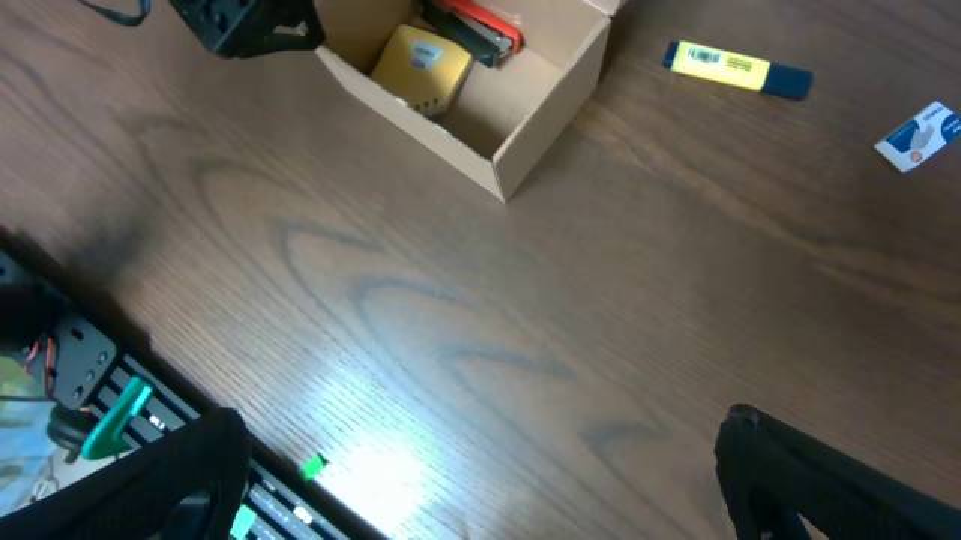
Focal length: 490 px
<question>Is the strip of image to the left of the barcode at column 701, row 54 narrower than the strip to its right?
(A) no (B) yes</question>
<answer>(A)</answer>
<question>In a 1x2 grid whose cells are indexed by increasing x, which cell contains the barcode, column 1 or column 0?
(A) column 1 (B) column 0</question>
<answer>(A)</answer>
